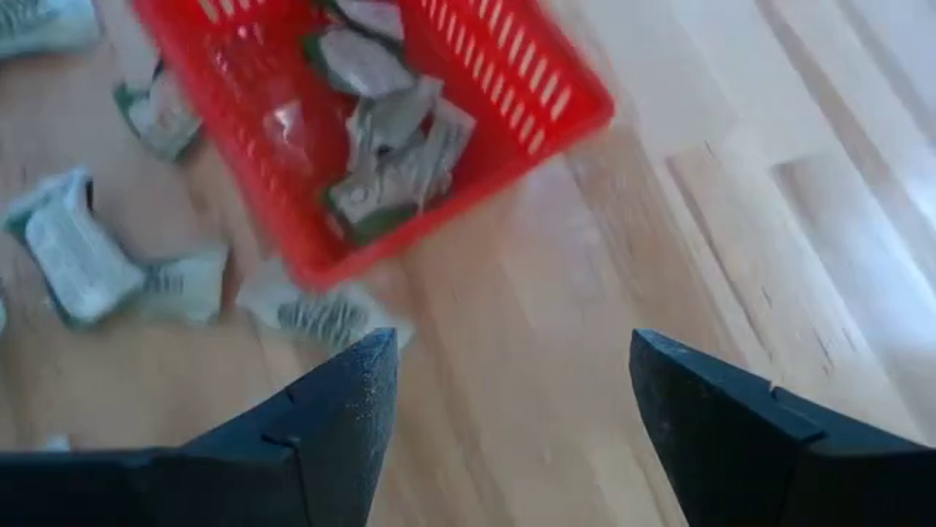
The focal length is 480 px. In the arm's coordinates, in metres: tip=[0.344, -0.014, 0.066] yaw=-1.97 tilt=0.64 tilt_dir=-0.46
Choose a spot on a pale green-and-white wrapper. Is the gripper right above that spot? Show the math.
Pale green-and-white wrapper: at (92, 277)
Spot straight below the gripper: (494, 368)
Offset right in the image ≈ -0.142 m
Offset up in the image ≈ 0.029 m
Image right, in the arm's axes = (cos(yaw), sin(yaw)) = (cos(-1.97), sin(-1.97)) = (-0.389, -0.921)
Image up, in the arm's axes = (-sin(yaw), cos(yaw)) = (0.921, -0.389)
Move = offset right × image right + offset up × image up = -0.142 × (-0.389, -0.921) + 0.029 × (0.921, -0.389) = (0.082, 0.120) m
Goal = tip + move = (0.344, -0.014) + (0.082, 0.120) = (0.426, 0.106) m
Distance to move = √(0.082² + 0.120²) = 0.145 m
Lined up (within 0.02 m)? 0.145 ≥ 0.02, so no
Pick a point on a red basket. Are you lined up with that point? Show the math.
Red basket: at (489, 44)
Spot straight below the gripper: (494, 368)
Offset right in the image ≈ -0.004 m
Offset up in the image ≈ 0.118 m
Image right, in the arm's axes = (cos(yaw), sin(yaw)) = (cos(-1.97), sin(-1.97)) = (-0.389, -0.921)
Image up, in the arm's axes = (-sin(yaw), cos(yaw)) = (0.921, -0.389)
Move = offset right × image right + offset up × image up = -0.004 × (-0.389, -0.921) + 0.118 × (0.921, -0.389) = (0.110, -0.042) m
Goal = tip + move = (0.344, -0.014) + (0.110, -0.042) = (0.454, -0.056) m
Distance to move = √(0.110² + (-0.042)²) = 0.118 m
Lined up (within 0.02 m)? 0.118 ≥ 0.02, so no
